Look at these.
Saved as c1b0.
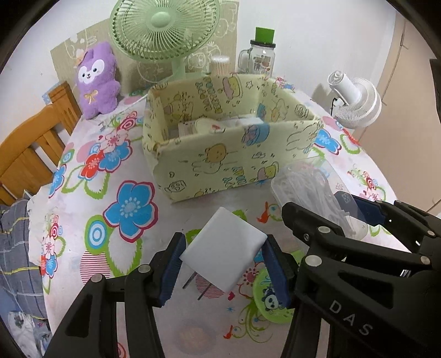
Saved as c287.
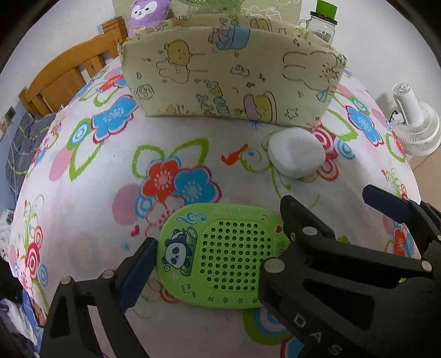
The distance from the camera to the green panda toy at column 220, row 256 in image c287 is 11 cm.
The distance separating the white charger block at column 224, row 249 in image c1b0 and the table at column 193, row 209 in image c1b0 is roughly 12 cm.
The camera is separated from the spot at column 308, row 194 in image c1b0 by 13 cm.
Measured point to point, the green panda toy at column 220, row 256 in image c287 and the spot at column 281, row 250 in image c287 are 4 cm apart.
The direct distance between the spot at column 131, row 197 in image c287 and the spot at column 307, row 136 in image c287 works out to 17 cm.
